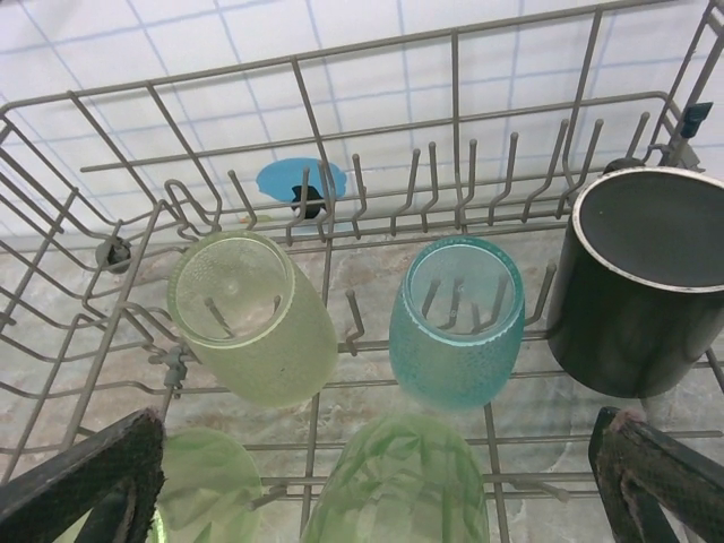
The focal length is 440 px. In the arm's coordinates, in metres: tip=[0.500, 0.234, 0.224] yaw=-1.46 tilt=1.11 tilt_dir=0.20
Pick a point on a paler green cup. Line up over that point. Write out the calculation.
Paler green cup: at (405, 480)
Spot straight below the gripper: (421, 513)
Error right in the picture ≈ -0.007 m
Error up in the picture ≈ 0.014 m
Picture right, in the arm's axes = (cos(yaw), sin(yaw)) = (cos(-1.46), sin(-1.46)) = (0.111, -0.994)
Picture up, in the arm's axes = (-sin(yaw), cos(yaw)) = (0.994, 0.111)
Move = error right × picture right + error up × picture up = -0.007 × (0.111, -0.994) + 0.014 × (0.994, 0.111) = (0.013, 0.009) m
New position = tip + move = (0.500, 0.234) + (0.013, 0.009) = (0.513, 0.243) m
Length of the move = √(0.013² + 0.009²) = 0.016 m
Already lined up (within 0.02 m)? 0.016 < 0.02, so yes
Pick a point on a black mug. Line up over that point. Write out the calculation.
Black mug: at (637, 310)
Spot straight below the gripper: (421, 513)
Error right in the picture ≈ 0.098 m
Error up in the picture ≈ 0.070 m
Picture right, in the arm's axes = (cos(yaw), sin(yaw)) = (cos(-1.46), sin(-1.46)) = (0.111, -0.994)
Picture up, in the arm's axes = (-sin(yaw), cos(yaw)) = (0.994, 0.111)
Move = error right × picture right + error up × picture up = 0.098 × (0.111, -0.994) + 0.070 × (0.994, 0.111) = (0.080, -0.090) m
New position = tip + move = (0.500, 0.234) + (0.080, -0.090) = (0.580, 0.144) m
Length of the move = √(0.080² + (-0.090)²) = 0.120 m
Already lined up (within 0.02 m)? 0.120 ≥ 0.02, so no
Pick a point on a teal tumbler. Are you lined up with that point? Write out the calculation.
Teal tumbler: at (458, 311)
Spot straight below the gripper: (421, 513)
Error right in the picture ≈ 0.024 m
Error up in the picture ≈ 0.075 m
Picture right, in the arm's axes = (cos(yaw), sin(yaw)) = (cos(-1.46), sin(-1.46)) = (0.111, -0.994)
Picture up, in the arm's axes = (-sin(yaw), cos(yaw)) = (0.994, 0.111)
Move = error right × picture right + error up × picture up = 0.024 × (0.111, -0.994) + 0.075 × (0.994, 0.111) = (0.077, -0.016) m
New position = tip + move = (0.500, 0.234) + (0.077, -0.016) = (0.577, 0.218) m
Length of the move = √(0.077² + (-0.016)²) = 0.079 m
Lined up (within 0.02 m)? 0.079 ≥ 0.02, so no
